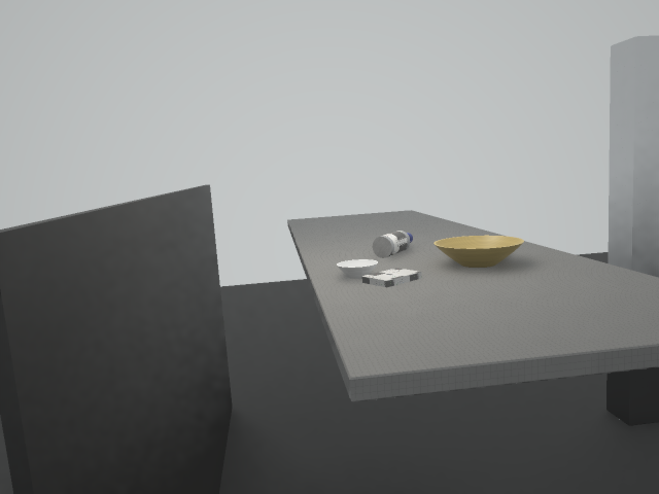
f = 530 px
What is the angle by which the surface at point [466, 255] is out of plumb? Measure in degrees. around 48 deg
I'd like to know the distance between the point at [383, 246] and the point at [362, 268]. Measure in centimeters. around 25.4 centimetres
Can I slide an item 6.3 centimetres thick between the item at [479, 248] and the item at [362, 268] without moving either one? yes
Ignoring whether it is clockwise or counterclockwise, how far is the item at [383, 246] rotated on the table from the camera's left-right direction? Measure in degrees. around 58 deg
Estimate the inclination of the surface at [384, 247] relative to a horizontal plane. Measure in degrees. around 90 deg
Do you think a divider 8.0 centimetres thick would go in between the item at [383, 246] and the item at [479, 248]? yes
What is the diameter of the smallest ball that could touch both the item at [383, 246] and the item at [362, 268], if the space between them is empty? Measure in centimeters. around 16.9 centimetres
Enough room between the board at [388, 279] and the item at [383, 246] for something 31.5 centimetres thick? no
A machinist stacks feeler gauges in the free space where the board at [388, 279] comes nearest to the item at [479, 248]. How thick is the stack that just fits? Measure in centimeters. around 9.0 centimetres
